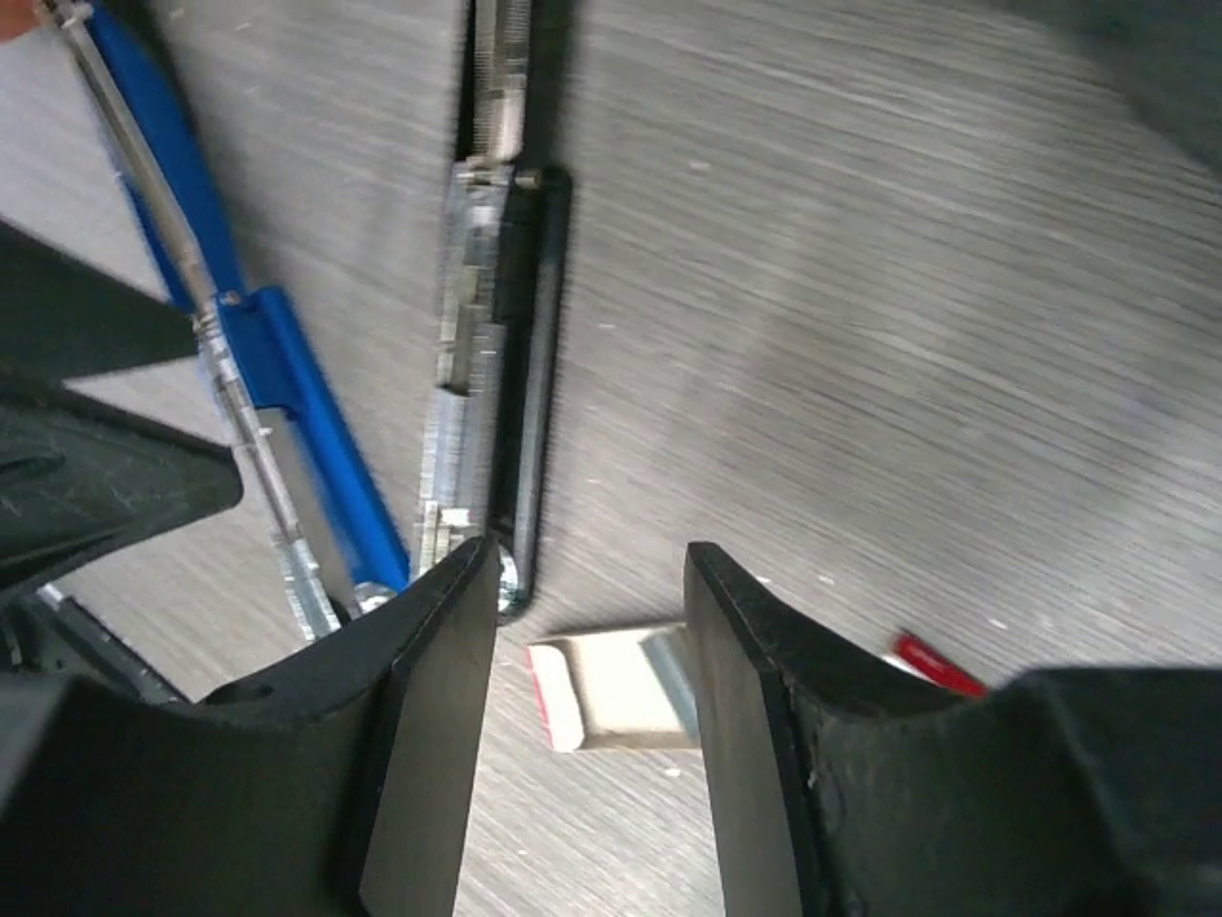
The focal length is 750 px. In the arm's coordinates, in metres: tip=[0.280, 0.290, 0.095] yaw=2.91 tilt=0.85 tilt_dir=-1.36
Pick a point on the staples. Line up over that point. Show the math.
Staples: at (934, 660)
Spot straight below the gripper: (717, 494)
Offset right in the image ≈ 0.062 m
Offset up in the image ≈ -0.041 m
Image right, in the arm's axes = (cos(yaw), sin(yaw)) = (cos(2.91), sin(2.91)) = (-0.973, 0.230)
Image up, in the arm's axes = (-sin(yaw), cos(yaw)) = (-0.230, -0.973)
Move = offset right · image right + offset up · image up = 0.062 · (-0.973, 0.230) + (-0.041) · (-0.230, -0.973) = (-0.051, 0.054) m
New position = tip + move = (0.280, 0.290) + (-0.051, 0.054) = (0.229, 0.344) m
Distance to move = √((-0.051)² + 0.054²) = 0.074 m
Already lined up (within 0.02 m)? 0.074 ≥ 0.02, so no
